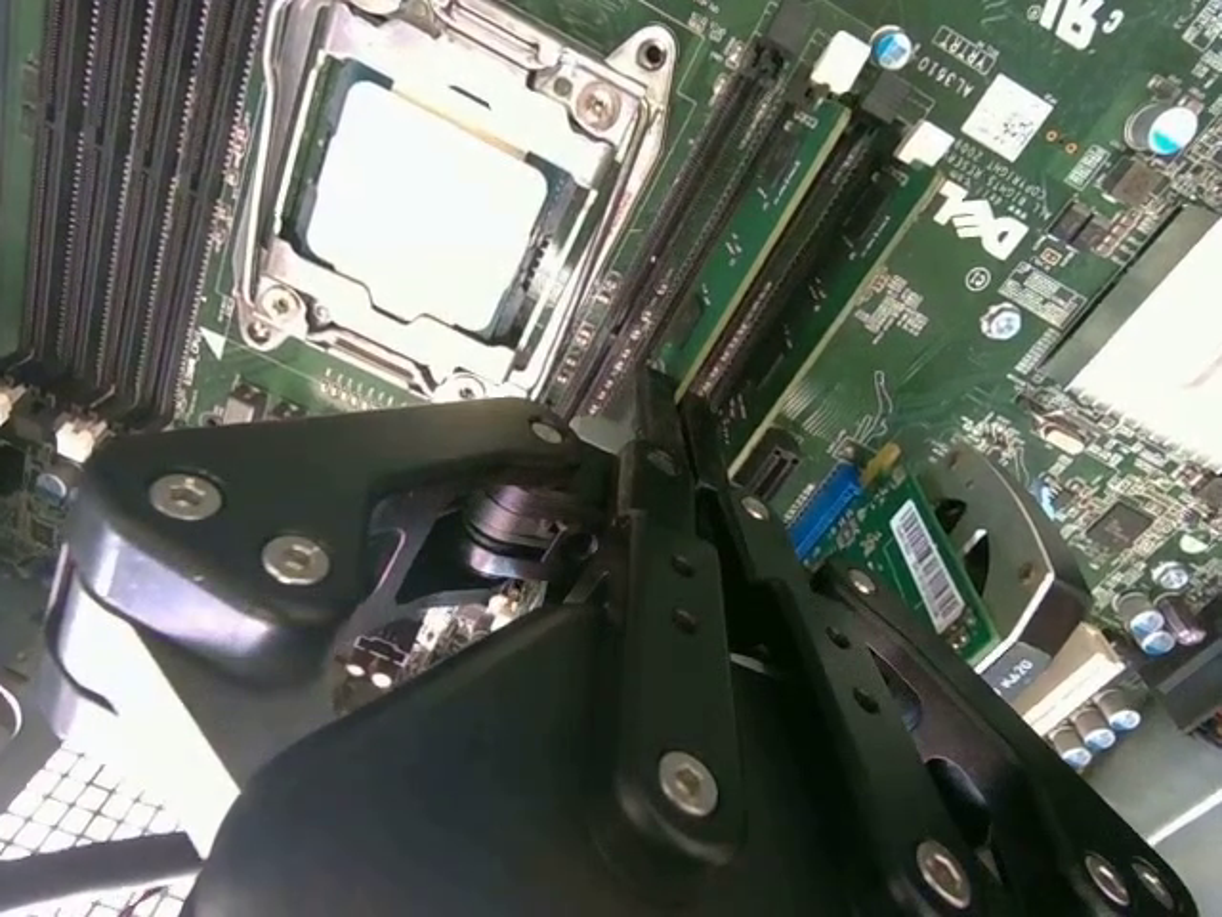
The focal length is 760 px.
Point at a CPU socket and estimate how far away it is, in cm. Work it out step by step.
Position in the image: (455, 161)
Endpoints: (252, 170), (624, 223)
Apparent size = √((624 − 252)² + (223 − 170)²) = 376 px
Real size ≈ 7.9 cm
Distance = focal length × real size / apparent size = 760 × 7.9 / 376 = 16.0 cm
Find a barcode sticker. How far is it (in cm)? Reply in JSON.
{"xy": [944, 602], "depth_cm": 13.2}
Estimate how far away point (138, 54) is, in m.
0.151
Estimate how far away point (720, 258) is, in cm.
16.0
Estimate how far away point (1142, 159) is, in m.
0.147
